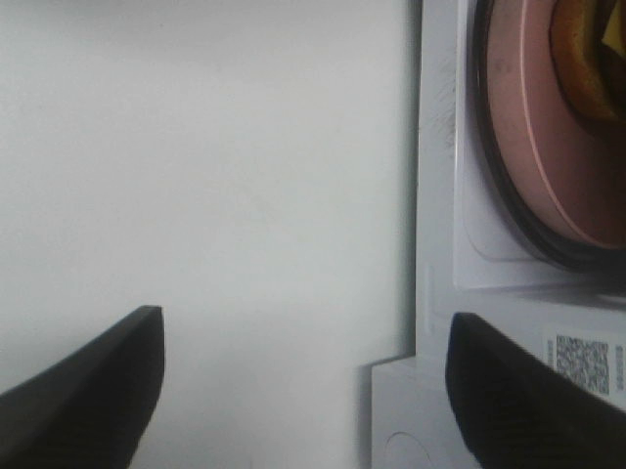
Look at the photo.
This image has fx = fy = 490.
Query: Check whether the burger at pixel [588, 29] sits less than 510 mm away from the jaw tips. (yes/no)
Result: Yes.
